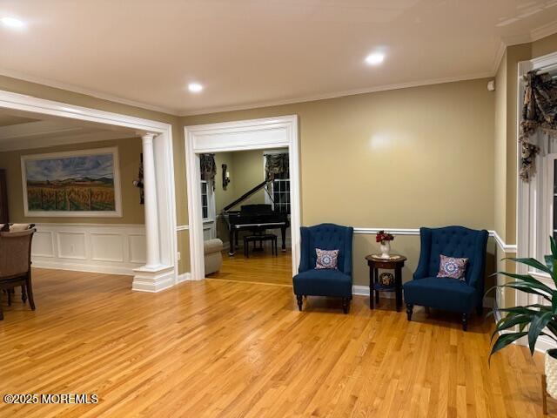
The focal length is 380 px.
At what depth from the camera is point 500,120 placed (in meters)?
3.69

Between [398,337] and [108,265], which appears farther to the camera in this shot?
[108,265]

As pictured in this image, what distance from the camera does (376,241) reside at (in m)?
4.68

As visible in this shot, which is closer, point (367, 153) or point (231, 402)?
point (231, 402)

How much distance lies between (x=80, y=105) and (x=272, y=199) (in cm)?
549

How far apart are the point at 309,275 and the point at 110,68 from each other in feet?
9.75

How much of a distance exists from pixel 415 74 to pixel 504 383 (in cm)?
309

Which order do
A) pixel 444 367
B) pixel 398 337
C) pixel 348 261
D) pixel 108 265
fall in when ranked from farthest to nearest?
pixel 108 265 > pixel 348 261 > pixel 398 337 > pixel 444 367

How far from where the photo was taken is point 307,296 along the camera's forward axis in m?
4.88

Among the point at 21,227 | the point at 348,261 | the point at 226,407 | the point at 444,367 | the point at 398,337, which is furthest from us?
the point at 21,227

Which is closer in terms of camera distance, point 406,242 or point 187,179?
point 406,242

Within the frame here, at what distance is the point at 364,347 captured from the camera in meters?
3.37

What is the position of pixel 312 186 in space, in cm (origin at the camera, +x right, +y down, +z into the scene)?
(46, -30, 518)

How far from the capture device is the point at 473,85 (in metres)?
4.29

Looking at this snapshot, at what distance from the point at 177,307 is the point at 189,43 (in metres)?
3.02

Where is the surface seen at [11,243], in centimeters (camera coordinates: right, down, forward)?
(-314, 40, 452)

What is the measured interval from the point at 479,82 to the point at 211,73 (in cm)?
294

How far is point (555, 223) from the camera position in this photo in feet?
10.3

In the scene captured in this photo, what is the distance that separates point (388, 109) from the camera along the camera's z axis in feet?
15.4

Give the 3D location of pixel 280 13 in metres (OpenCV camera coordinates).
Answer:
(0.01, -1.34, 2.63)

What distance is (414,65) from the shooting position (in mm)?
3904

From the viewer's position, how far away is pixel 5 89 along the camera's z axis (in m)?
3.69

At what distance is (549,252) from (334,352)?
1.96 m
